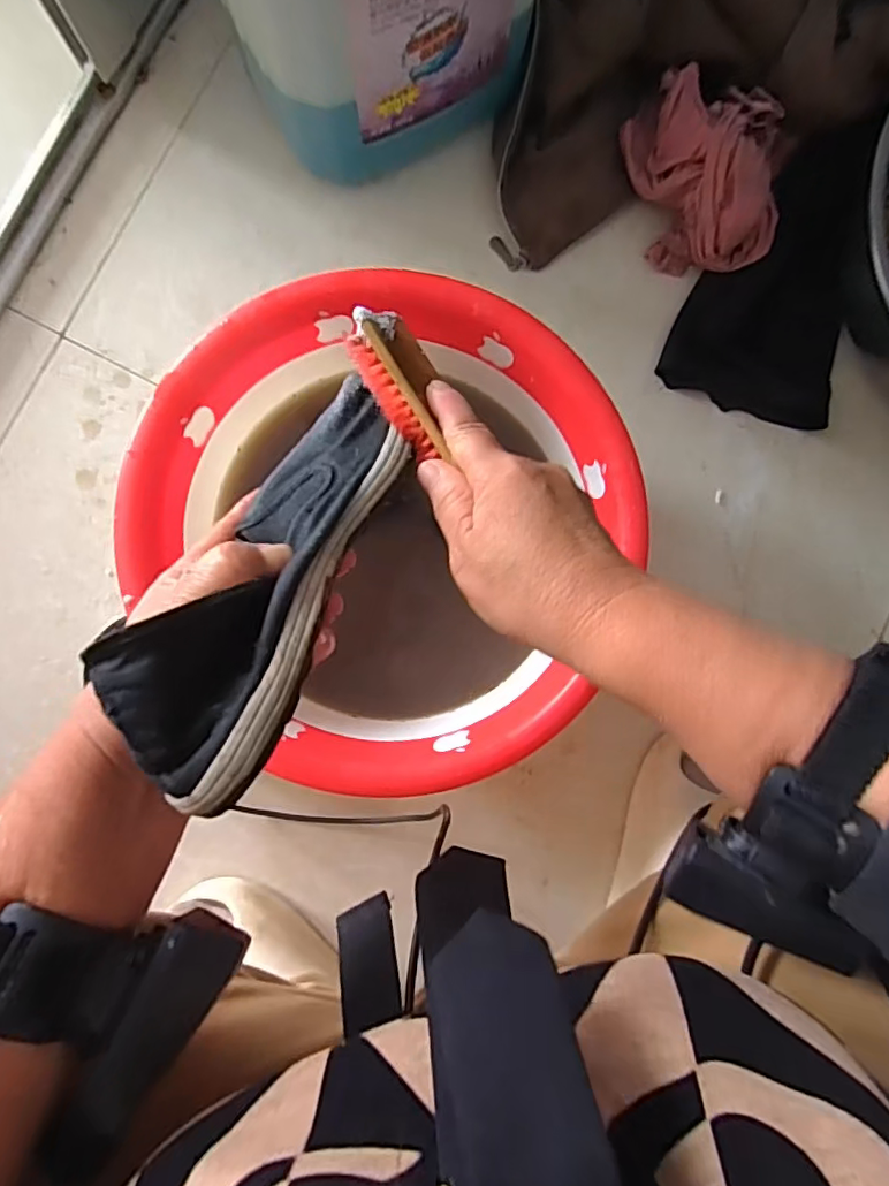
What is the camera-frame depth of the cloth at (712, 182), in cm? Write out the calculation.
Opposite edges: (691, 62), (690, 270)
Physical size parallel to the image plane ≈ 18.5 cm
Apparent size = √((691 − 690)² + (270 − 62)²) = 208 px
Focal length ≈ 640 px
Distance = focal length × physical size / apparent size = 640 × 18.5 / 208 = 56.9 cm
